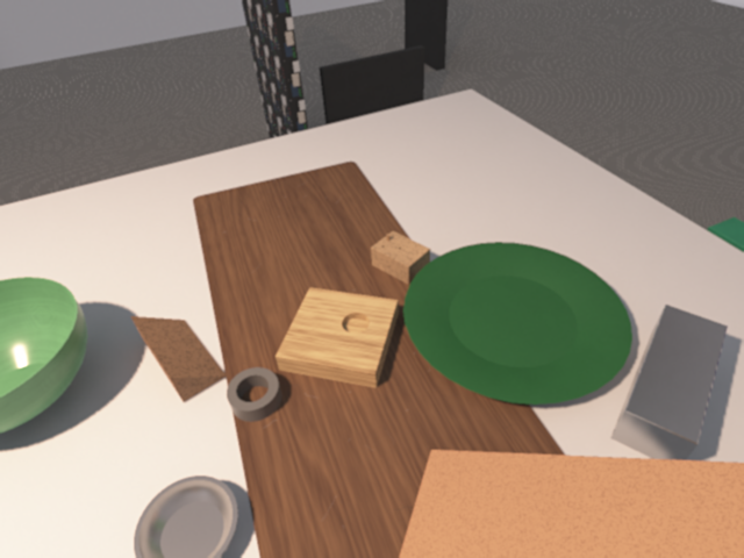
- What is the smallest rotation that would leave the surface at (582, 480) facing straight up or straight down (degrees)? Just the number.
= 27
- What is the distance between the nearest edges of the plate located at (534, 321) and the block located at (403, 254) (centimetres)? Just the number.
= 0.5
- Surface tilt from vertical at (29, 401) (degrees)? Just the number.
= 11
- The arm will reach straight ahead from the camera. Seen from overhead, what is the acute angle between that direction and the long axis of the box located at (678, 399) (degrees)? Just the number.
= 38
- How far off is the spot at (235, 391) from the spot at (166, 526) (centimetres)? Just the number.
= 12.6
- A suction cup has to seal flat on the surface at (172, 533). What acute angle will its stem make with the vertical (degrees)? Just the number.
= 0
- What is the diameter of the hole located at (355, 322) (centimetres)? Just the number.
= 3.0
